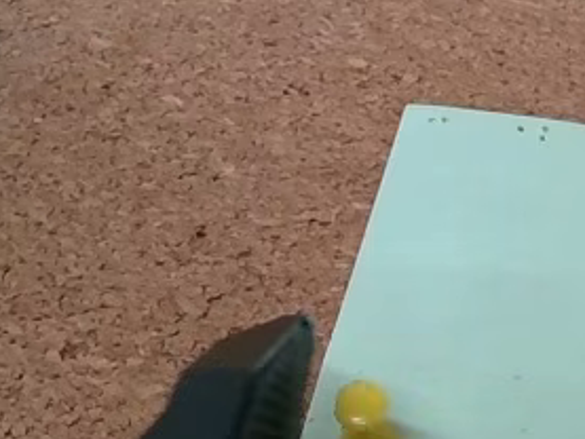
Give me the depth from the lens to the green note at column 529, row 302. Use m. About 0.122 meters
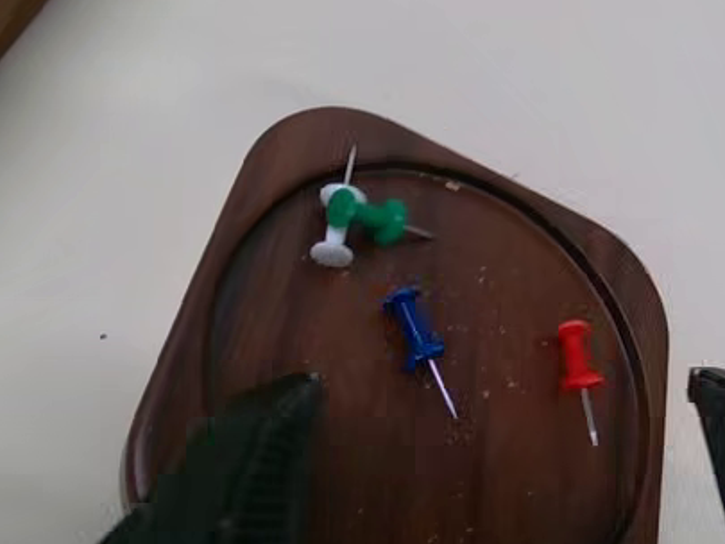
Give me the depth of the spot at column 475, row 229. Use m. About 0.145 meters
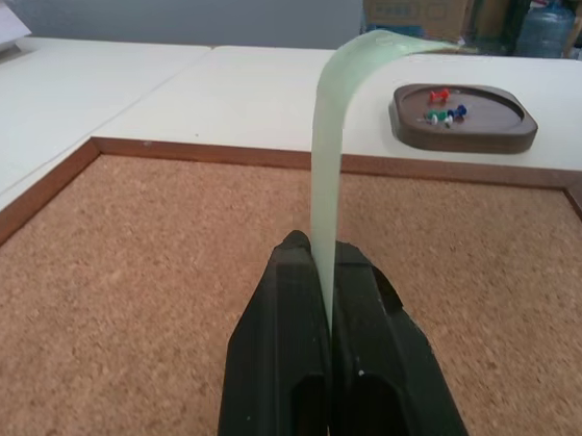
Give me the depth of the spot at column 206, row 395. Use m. About 0.126 meters
